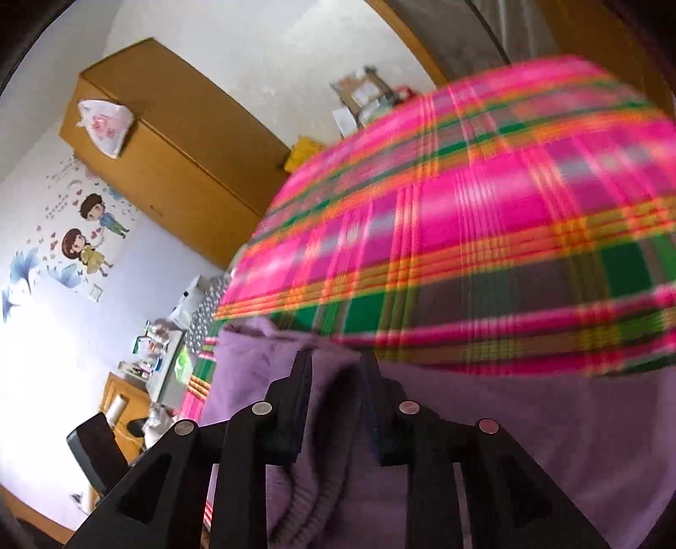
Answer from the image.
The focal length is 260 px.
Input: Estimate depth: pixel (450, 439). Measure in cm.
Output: approximately 6.7 cm
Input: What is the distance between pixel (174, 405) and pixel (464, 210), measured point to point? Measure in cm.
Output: approximately 142.6 cm
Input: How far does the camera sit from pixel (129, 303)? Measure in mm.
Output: approximately 1304 mm
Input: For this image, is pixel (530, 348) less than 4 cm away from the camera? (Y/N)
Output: N
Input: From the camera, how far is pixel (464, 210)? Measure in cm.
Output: approximately 19.0 cm
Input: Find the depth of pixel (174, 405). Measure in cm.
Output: approximately 104.5 cm
